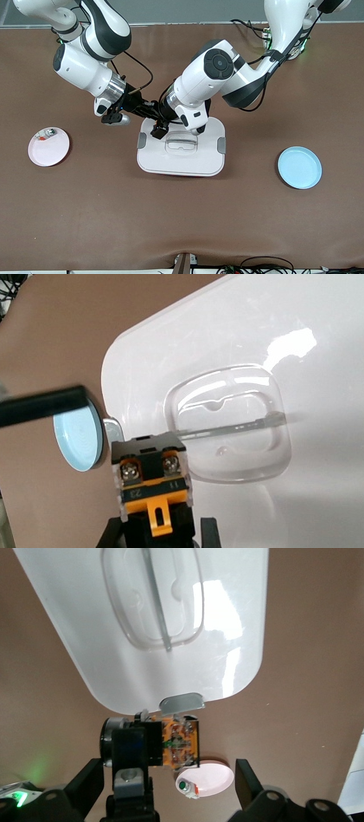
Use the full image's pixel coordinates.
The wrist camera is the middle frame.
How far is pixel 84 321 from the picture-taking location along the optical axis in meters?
0.686

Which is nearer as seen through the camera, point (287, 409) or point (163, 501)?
point (163, 501)

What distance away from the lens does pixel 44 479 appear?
0.951 m

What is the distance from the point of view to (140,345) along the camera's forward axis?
1.138 feet

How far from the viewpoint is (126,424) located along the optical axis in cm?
38.4

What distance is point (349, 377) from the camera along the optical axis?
21.4cm

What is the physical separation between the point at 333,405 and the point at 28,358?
2.799 feet

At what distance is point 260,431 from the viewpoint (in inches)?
10.48

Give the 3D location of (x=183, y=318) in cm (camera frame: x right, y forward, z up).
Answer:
(0.1, 30.2, 8.3)

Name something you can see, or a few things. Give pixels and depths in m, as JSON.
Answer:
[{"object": "orange switch", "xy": [152, 481], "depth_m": 0.134}]

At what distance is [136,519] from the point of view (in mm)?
130

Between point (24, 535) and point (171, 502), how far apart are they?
3.976ft

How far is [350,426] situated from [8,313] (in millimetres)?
982

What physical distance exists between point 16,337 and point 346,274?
924mm

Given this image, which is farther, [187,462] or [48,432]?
[48,432]

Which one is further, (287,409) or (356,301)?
(287,409)

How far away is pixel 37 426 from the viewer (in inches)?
36.44

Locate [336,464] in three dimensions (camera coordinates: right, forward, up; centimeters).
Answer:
(10.7, 22.9, -3.7)
